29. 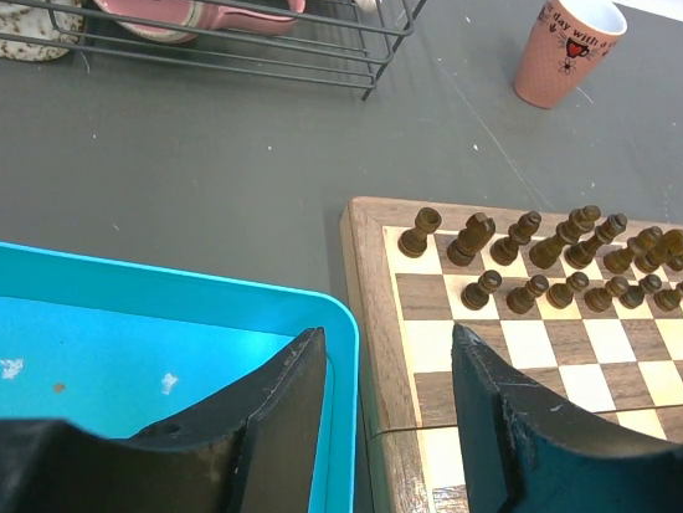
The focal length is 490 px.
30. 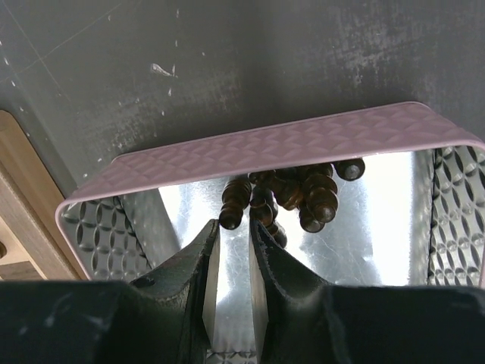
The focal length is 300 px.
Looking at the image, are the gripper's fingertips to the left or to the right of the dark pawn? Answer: Left
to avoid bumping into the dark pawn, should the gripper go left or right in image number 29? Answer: Left
